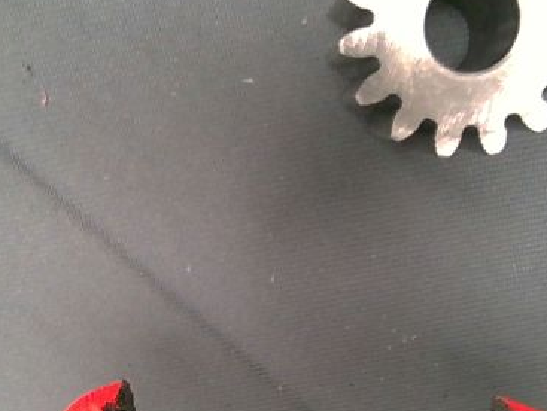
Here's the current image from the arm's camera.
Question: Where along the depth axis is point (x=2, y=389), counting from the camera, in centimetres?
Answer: The camera is 12.9 cm from point (x=2, y=389).

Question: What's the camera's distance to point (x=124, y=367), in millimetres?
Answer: Point (x=124, y=367) sits about 129 mm away.

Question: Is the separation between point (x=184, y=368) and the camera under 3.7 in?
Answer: No

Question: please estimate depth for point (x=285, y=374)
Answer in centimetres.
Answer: Looks like 12.9 cm.

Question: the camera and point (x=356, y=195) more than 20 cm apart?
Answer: No

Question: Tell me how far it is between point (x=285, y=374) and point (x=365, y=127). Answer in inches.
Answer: ~2.2 in

